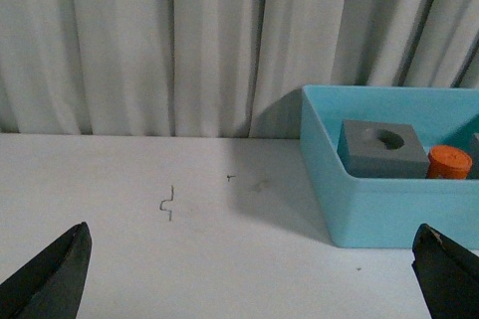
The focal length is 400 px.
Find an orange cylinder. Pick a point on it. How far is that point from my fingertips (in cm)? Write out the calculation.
Where the fingertips would meet: pixel (242, 228), depth ≈ 10.2 cm
Orange cylinder: pixel (450, 163), depth ≈ 45.4 cm
Forward = object depth - fingertip depth = 45.4 - 10.2 = 35.2 cm
Right of the fingertips ≈ 27.0 cm
Down from the fingertips ≈ 0.0 cm
Distance = √(forward² + right² + down²) = √(35.2² + 27.0² + 0.0²) = 44.4 cm
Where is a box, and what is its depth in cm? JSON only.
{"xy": [370, 213], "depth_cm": 41.5}
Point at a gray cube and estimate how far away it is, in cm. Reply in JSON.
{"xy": [374, 149], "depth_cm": 47.5}
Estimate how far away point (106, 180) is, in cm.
56.0
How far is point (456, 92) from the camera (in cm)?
58.9
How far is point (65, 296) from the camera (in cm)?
8.5
